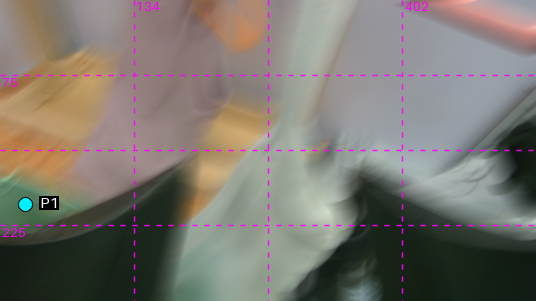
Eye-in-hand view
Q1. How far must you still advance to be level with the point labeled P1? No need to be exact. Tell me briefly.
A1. Around 5 centimeters to go.

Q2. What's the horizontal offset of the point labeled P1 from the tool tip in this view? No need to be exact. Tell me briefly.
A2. Just about 23 centimeters left.

